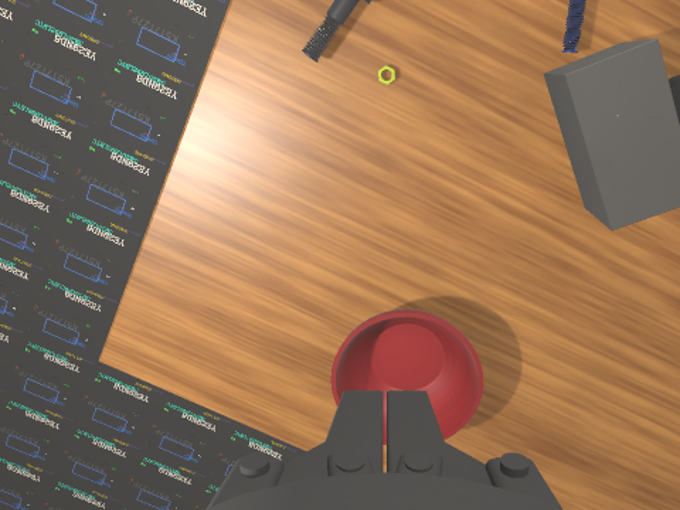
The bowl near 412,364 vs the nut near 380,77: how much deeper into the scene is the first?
About 0.056m further away.

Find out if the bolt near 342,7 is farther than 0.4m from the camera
No

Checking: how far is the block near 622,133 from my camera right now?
0.300m from the camera.

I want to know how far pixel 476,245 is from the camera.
It's 0.385m away.

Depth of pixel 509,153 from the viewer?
Around 0.365m.

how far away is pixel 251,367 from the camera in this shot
Roughly 0.432m from the viewpoint.

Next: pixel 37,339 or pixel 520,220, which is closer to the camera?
It looks like pixel 520,220 is nearer.

